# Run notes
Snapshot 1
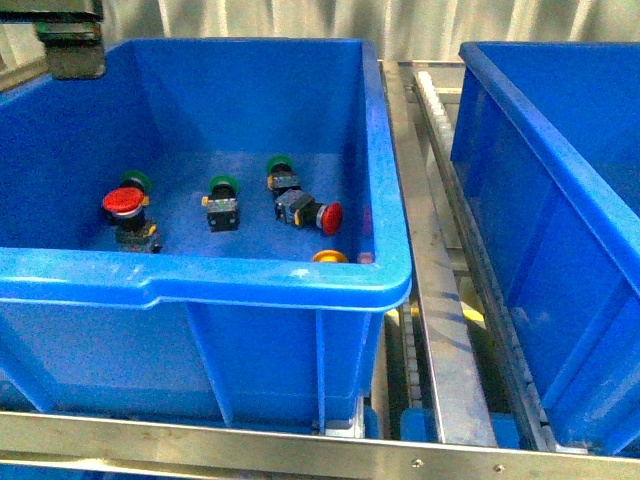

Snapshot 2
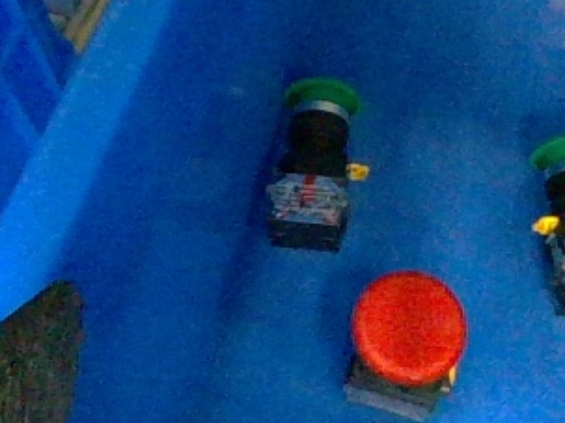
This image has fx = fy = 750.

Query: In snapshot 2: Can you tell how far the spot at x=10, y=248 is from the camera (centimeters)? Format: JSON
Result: {"value_cm": 15.7}
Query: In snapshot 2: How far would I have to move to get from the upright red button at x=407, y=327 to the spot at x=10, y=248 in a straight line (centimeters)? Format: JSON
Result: {"value_cm": 14.6}
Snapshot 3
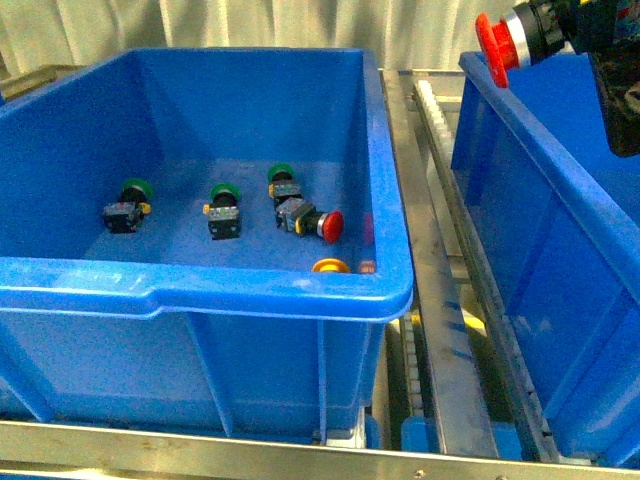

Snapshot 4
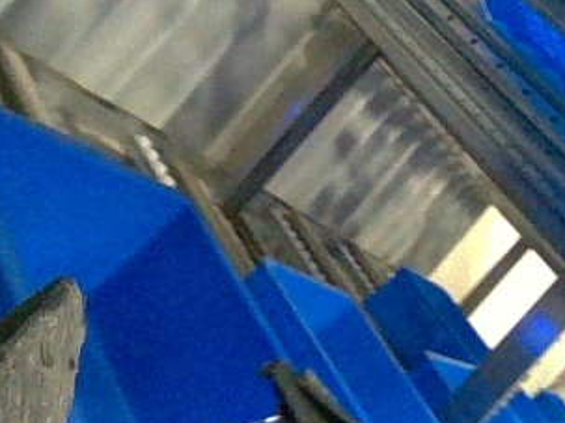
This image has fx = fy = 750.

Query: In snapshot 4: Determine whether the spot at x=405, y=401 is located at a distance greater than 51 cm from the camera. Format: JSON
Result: {"value": true}
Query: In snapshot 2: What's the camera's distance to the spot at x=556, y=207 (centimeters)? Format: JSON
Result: {"value_cm": 33.8}
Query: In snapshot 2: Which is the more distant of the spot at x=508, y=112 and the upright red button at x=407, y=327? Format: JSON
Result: {"value": "spot at x=508, y=112"}
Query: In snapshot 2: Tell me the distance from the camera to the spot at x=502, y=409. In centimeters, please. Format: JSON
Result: {"value_cm": 30.9}
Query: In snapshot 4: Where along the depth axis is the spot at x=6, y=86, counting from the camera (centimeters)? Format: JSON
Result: {"value_cm": 92.9}
